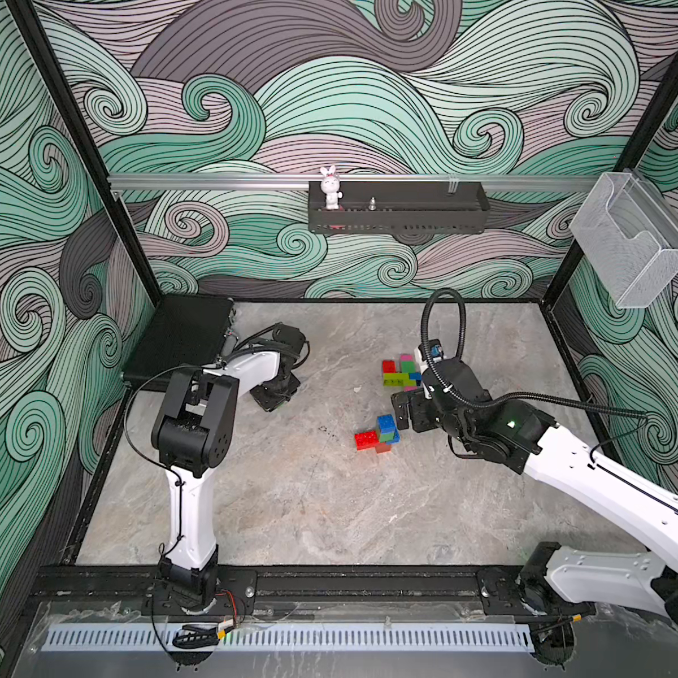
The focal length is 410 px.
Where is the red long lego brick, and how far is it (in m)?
(366, 439), 0.886 m
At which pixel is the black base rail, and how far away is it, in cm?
(450, 590), 76.4 cm
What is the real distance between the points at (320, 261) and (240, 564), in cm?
77.3
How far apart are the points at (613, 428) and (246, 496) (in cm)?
88.3
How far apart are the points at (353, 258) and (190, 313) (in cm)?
48.3
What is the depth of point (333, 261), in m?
1.179
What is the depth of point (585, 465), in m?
0.471
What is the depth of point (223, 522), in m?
0.834
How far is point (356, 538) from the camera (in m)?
0.814
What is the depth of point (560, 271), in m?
1.180
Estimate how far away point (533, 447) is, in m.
0.493
